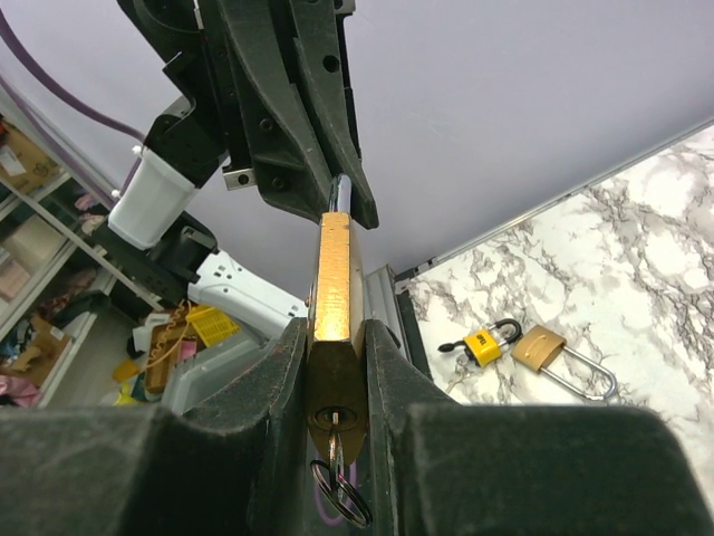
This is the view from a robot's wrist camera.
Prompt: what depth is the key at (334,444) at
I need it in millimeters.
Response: 112 millimeters

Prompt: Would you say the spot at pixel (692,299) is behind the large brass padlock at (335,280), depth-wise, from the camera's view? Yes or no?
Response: Yes

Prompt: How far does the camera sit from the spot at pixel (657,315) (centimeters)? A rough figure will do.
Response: 52 centimeters

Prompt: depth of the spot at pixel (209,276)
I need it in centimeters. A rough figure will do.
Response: 54 centimeters

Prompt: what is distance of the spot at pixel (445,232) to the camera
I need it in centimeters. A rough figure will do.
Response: 83 centimeters

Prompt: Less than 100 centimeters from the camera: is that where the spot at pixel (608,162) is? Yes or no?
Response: Yes

